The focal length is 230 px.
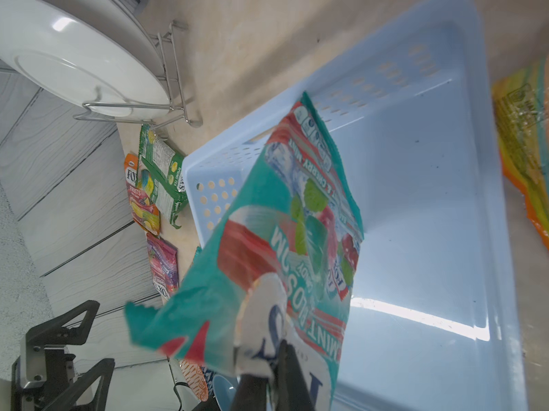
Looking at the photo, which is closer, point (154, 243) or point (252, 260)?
point (252, 260)

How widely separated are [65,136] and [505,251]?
811 mm

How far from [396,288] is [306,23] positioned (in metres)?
0.241

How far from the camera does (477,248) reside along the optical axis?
0.547 ft

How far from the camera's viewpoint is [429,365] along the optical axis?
20.6 centimetres

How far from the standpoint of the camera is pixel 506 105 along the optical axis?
0.137 m

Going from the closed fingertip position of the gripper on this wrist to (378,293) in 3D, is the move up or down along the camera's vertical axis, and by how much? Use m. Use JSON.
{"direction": "down", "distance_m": 0.025}

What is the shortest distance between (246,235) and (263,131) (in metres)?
0.124

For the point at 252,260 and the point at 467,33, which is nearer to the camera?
the point at 252,260

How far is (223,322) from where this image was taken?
0.068 m

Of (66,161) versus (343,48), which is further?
(66,161)

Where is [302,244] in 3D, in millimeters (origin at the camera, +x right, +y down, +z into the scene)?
(14, 18, 112)

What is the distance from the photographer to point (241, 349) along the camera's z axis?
0.221ft

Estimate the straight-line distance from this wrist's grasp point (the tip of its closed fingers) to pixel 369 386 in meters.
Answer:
0.239

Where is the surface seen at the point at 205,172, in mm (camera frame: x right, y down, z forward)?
(-78, -34, 261)

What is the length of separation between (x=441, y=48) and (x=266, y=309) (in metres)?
0.163

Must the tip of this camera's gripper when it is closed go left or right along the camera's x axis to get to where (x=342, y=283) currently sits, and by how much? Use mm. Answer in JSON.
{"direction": "right", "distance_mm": 45}

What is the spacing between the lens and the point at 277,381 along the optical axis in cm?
7.1

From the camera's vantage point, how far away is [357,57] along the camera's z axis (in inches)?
5.47

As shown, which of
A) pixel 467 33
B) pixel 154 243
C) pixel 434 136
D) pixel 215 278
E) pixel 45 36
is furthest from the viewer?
pixel 154 243

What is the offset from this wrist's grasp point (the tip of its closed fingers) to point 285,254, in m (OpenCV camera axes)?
(0.005, -0.036, 0.004)

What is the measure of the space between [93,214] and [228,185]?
0.542m

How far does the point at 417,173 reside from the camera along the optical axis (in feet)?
0.595

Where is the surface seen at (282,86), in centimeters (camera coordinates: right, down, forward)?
(0.8, -11.6, 25.1)

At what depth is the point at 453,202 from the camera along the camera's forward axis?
171 millimetres

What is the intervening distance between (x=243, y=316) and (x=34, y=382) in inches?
13.43

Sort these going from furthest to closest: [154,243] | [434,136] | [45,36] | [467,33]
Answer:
[154,243], [45,36], [434,136], [467,33]
